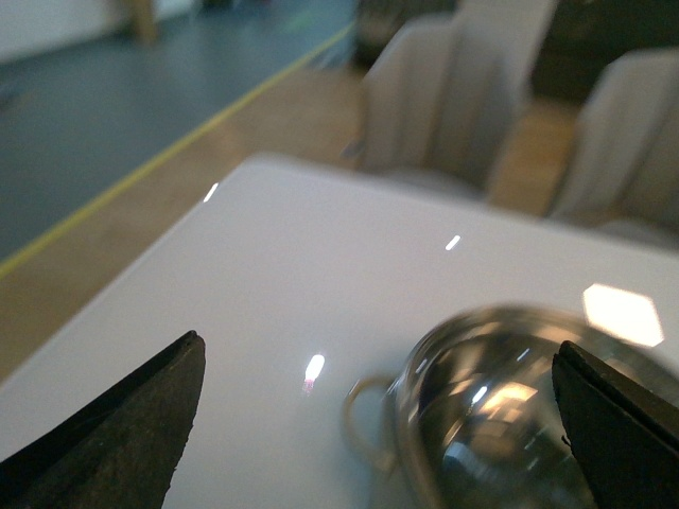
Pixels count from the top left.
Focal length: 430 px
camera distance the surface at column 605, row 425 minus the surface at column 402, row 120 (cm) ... -129.8
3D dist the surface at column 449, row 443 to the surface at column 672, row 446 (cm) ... 33.3
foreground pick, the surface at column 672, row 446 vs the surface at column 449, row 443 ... surface at column 672, row 446
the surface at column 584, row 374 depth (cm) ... 8.8
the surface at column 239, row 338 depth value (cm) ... 51.2
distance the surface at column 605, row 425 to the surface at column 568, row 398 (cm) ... 1.2
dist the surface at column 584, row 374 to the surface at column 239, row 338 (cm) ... 46.2
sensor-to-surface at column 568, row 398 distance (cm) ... 9.4
